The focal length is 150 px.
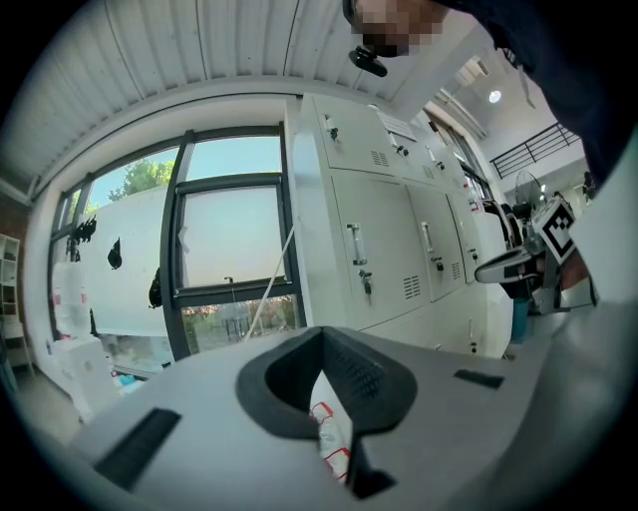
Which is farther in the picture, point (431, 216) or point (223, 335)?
point (223, 335)

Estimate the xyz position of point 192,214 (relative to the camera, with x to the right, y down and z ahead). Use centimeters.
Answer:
(-95.6, -30.1, 90.3)

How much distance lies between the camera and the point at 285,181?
42.97 inches

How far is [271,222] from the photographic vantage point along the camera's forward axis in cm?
104.8

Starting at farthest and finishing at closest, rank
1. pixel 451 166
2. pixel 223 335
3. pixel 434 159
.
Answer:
1. pixel 223 335
2. pixel 451 166
3. pixel 434 159

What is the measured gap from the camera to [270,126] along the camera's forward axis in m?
1.182

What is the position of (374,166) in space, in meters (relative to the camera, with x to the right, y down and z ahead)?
(0.177, -0.295, 0.446)

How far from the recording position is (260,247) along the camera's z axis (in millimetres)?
1001

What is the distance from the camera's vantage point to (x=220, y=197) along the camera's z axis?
97.7cm

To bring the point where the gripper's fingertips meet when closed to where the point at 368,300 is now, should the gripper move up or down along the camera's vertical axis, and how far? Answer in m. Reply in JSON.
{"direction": "down", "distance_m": 0.063}

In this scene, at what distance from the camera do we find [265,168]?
3.685 feet

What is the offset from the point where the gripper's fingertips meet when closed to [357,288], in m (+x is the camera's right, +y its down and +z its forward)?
(0.080, 0.031, 0.247)

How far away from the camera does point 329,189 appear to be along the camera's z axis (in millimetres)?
383

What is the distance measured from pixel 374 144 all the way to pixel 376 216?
0.312m

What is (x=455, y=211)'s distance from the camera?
555mm

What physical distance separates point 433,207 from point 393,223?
258mm

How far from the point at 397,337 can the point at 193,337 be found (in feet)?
4.081

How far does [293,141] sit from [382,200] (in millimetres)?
609

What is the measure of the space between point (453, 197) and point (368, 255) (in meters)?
0.635

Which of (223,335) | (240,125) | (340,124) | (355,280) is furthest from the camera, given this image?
(240,125)

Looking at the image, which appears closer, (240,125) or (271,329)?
(271,329)

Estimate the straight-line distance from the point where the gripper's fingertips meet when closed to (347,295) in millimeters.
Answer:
247

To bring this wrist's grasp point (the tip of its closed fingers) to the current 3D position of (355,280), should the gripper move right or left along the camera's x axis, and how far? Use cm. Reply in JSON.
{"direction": "right", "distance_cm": 7.5}

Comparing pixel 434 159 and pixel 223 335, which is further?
pixel 223 335

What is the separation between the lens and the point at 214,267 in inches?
35.27

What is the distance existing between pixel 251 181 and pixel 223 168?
13.37 inches

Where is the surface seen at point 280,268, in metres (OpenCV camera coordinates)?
(-0.276, 0.099, 0.999)
